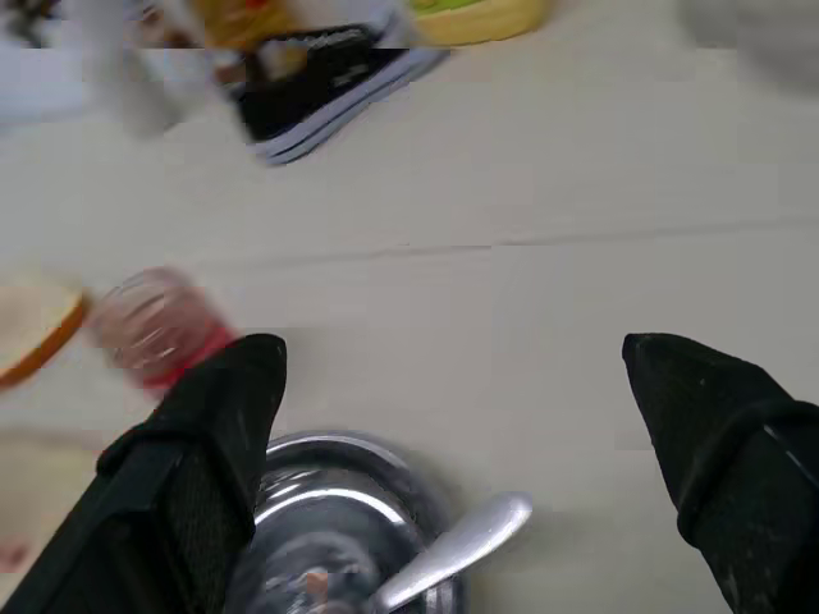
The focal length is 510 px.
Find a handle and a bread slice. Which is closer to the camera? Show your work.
Handle: at (495, 521), depth ≈ 17.8 cm
Bread slice: at (35, 338), depth ≈ 40.3 cm
Depths: 17.8 < 40.3
Closer: handle
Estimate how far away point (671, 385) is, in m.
0.084
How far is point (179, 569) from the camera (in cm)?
6.1
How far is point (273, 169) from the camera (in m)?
0.491
